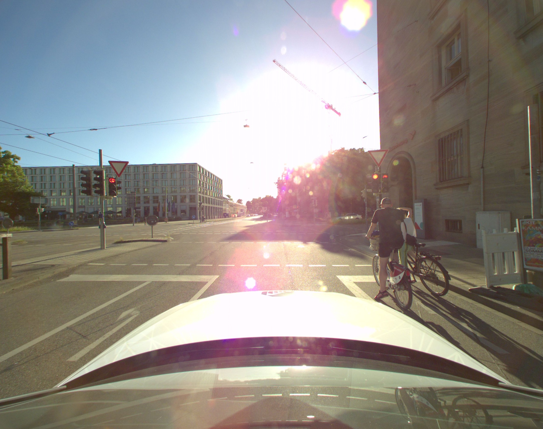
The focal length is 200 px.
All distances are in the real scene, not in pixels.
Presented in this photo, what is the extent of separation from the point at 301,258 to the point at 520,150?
748 centimetres

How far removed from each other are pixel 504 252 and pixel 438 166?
23.2 ft

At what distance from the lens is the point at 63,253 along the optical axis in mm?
8492

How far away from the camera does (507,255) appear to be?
3690mm

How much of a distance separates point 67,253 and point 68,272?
3.78 m

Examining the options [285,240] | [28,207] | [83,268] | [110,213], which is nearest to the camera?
[83,268]

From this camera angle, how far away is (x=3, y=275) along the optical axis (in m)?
5.16

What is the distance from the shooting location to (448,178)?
8.78 metres

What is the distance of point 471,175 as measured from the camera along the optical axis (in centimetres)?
776

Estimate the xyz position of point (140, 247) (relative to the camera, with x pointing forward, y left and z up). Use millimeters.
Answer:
(9656, 6386, -1599)

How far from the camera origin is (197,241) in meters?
11.7

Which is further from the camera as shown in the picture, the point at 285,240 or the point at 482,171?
the point at 285,240

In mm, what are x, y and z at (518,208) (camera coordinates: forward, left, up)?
(6271, -7507, 132)

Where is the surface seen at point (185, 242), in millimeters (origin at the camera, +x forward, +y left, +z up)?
(11312, 5009, -1614)

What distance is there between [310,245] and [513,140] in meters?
7.86

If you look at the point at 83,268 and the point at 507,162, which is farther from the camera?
the point at 507,162

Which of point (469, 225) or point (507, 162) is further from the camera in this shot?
point (469, 225)

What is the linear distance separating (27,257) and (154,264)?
648cm

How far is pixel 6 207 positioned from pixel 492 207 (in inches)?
2486

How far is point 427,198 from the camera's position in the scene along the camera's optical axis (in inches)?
398

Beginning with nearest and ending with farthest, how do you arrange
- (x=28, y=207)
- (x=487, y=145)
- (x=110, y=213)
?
(x=487, y=145) → (x=28, y=207) → (x=110, y=213)

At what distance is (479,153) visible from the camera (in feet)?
24.5

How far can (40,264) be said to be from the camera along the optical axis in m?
6.35
